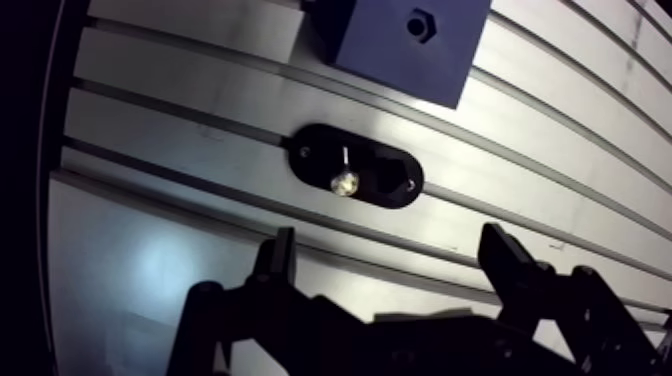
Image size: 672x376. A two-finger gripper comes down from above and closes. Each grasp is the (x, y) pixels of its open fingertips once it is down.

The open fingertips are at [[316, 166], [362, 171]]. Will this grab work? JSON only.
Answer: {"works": true}

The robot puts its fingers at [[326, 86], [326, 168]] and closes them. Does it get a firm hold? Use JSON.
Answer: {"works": false, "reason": "finger_hits_object"}

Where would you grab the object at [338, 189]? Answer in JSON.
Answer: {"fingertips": [[314, 182], [364, 159]]}

